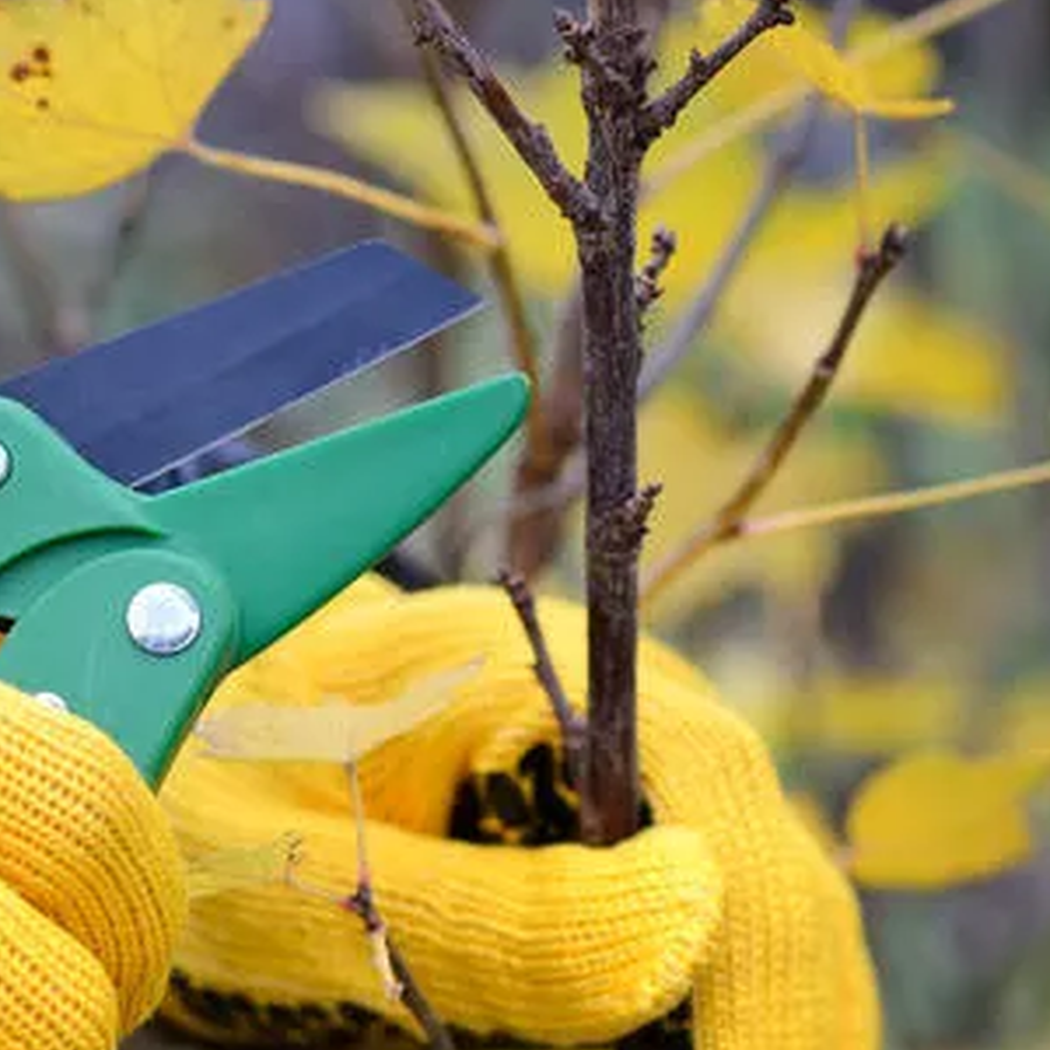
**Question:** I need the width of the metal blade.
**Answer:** Probably around 0.7 inches.

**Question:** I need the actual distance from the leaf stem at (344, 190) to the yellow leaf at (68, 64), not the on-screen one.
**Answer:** I'd say 1.8 inches.

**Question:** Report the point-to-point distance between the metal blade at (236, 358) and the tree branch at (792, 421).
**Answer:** Around 3.1 inches.

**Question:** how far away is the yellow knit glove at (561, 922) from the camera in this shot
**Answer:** Around 20.1 inches.

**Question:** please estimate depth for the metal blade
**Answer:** I'd estimate 20.6 inches.

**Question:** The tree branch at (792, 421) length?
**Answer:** I'd say 2.4 inches.

